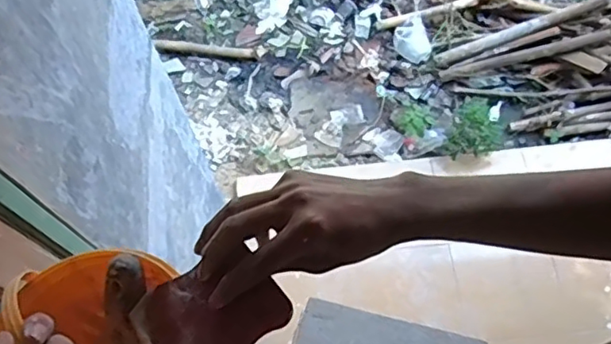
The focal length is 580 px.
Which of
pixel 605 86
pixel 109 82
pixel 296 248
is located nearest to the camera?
pixel 296 248

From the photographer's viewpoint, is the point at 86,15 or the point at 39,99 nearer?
the point at 39,99

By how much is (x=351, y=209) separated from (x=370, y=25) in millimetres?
2390

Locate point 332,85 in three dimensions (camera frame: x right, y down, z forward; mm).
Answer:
(120, -384, 2589)

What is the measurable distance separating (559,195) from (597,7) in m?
2.375

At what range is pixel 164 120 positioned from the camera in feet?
4.312

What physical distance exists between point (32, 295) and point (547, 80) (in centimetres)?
238.0

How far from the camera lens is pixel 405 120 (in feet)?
8.017

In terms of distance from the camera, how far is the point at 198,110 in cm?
261.7

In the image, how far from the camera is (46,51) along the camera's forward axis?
74.9 centimetres

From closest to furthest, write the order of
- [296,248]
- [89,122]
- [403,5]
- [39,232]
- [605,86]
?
[296,248]
[39,232]
[89,122]
[605,86]
[403,5]

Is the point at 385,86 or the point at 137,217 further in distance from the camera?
the point at 385,86

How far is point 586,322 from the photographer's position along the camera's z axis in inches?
82.81

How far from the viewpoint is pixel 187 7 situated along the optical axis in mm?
2776

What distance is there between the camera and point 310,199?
0.380m

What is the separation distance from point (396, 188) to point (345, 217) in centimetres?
5.4

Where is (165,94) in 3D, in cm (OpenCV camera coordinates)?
(-32.3, -17.7, 134.2)

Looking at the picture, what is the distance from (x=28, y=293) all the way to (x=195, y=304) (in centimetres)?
13.7

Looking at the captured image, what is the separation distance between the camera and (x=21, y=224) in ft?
2.118

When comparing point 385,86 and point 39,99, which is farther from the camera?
point 385,86

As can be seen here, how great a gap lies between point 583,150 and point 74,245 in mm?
2109

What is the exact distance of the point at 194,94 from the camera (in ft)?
8.752

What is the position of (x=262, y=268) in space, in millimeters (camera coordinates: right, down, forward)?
(-28, 63, 378)
